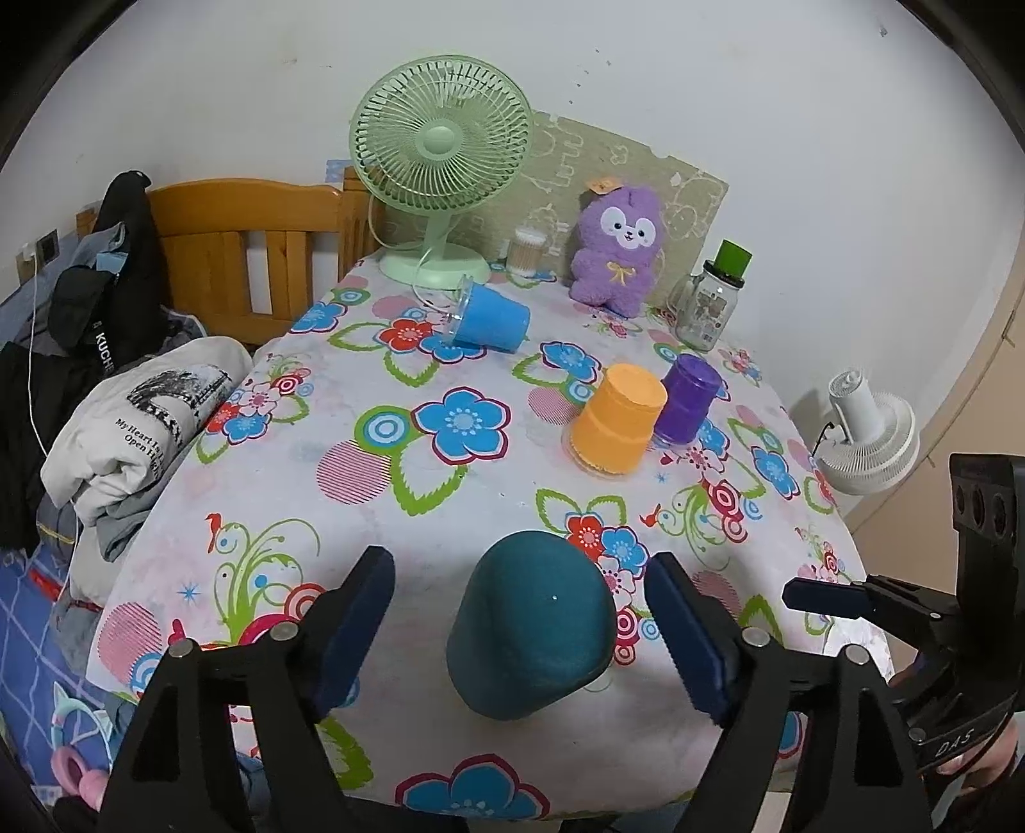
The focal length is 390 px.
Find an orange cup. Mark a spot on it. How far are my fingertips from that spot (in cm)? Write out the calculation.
Where the fingertips would meet: pixel (515, 549), depth ≈ 13.1 cm
Orange cup: pixel (617, 420), depth ≈ 29.5 cm
Ahead = object depth - fingertip depth = 29.5 - 13.1 = 16.4 cm
Right of the fingertips ≈ 7.8 cm
Down from the fingertips ≈ -5.5 cm
Distance = sqrt(ahead^2 + right^2 + down^2) = sqrt(16.4^2 + 7.8^2 + (-5.5)^2) = 19.0 cm
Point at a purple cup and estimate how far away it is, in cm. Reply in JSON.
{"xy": [686, 400], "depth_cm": 35.3}
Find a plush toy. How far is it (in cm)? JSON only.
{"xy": [615, 246], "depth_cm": 53.0}
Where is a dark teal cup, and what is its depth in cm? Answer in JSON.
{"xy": [532, 630], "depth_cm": 11.7}
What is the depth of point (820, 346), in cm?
70.1
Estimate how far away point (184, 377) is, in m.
0.402
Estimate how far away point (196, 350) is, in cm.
47.7
